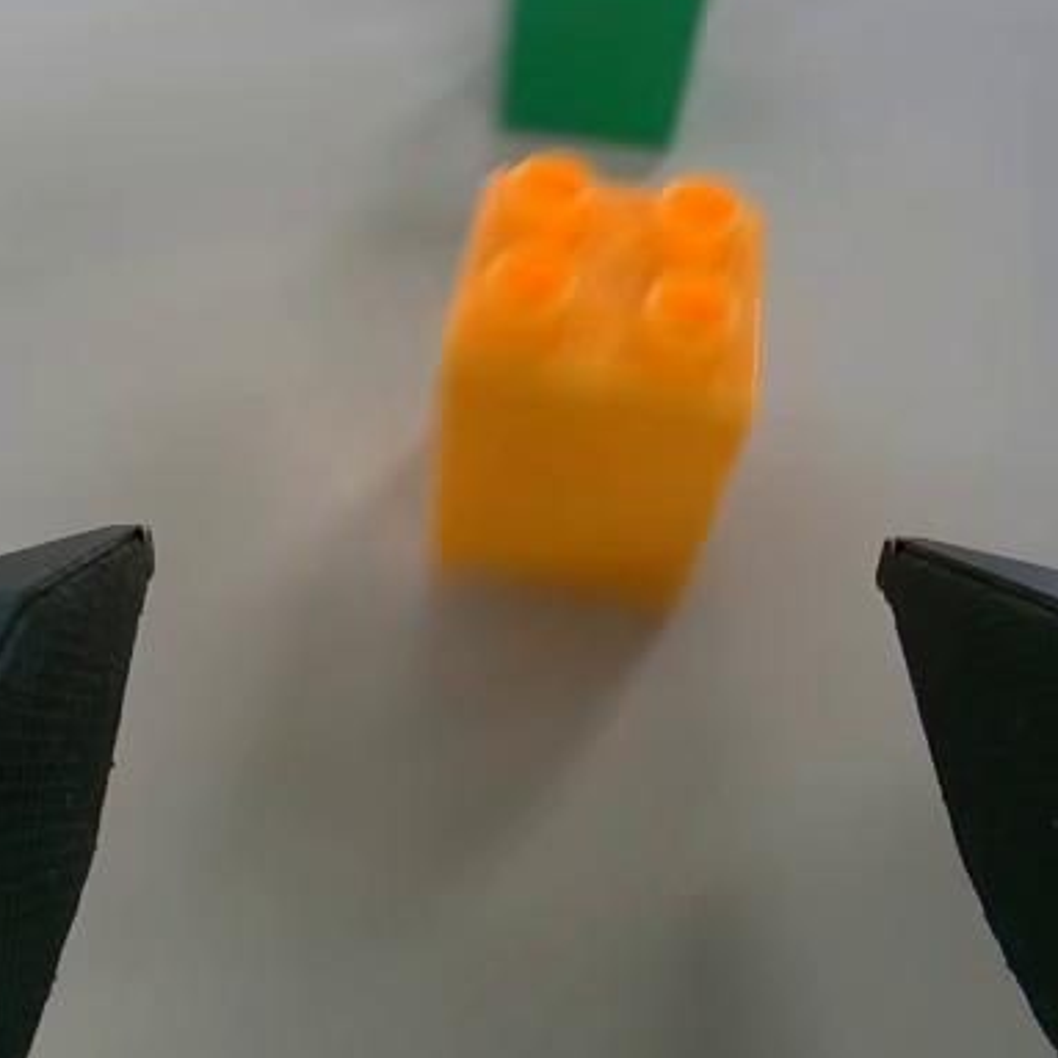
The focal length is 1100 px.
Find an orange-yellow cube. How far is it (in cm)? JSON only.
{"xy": [603, 324], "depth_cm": 11.7}
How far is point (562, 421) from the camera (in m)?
0.117
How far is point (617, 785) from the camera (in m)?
0.125
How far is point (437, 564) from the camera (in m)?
0.142
